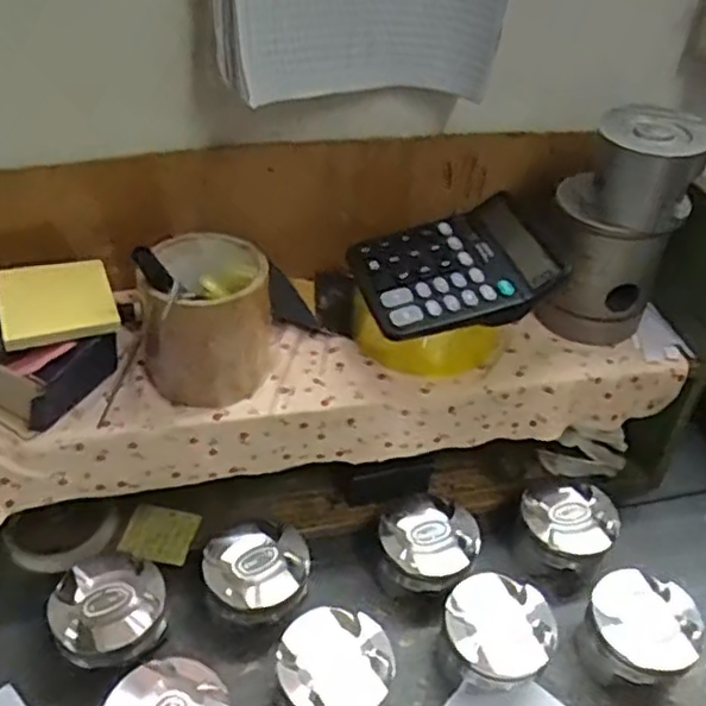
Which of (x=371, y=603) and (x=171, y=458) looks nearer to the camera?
(x=171, y=458)

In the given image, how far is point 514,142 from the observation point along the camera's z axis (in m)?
0.624

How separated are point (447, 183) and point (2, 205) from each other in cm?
35.5

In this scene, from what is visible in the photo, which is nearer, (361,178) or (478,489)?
(361,178)

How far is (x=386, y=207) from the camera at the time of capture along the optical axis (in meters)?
0.643

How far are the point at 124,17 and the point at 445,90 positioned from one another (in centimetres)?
23.7

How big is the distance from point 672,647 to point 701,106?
0.505 m

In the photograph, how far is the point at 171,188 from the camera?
1.851 ft

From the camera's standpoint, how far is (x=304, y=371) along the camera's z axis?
57.6cm

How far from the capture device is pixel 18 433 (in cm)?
50.1

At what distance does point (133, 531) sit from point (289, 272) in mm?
258

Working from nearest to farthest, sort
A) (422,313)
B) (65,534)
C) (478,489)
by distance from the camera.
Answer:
(422,313), (65,534), (478,489)

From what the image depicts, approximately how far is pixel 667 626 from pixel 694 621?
0.023 meters

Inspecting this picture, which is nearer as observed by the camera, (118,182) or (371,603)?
(118,182)

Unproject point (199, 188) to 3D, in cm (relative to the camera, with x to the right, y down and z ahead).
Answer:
(-12.0, -12.8, 58.0)

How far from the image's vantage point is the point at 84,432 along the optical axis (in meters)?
0.514

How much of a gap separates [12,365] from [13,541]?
17.8cm

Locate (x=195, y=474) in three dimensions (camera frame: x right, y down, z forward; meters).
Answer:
(-0.117, 0.091, 0.555)

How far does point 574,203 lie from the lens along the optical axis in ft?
1.908

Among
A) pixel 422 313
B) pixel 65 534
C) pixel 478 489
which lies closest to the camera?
pixel 422 313

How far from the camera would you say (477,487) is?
0.697 meters

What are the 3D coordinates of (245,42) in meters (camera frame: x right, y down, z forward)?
(-0.069, -0.201, 0.481)

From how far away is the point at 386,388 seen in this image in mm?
571
